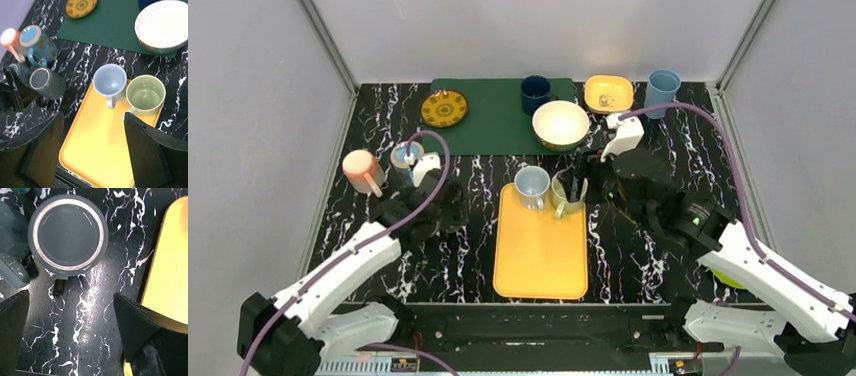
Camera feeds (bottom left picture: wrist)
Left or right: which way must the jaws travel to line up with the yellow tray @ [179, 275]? Right, no doubt.
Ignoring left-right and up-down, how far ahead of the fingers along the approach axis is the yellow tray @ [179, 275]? Around 89 mm to go.
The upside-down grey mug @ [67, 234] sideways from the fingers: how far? Probably 5 mm to the left.
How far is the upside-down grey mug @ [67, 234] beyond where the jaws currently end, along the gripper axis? 58 mm along the approach axis.
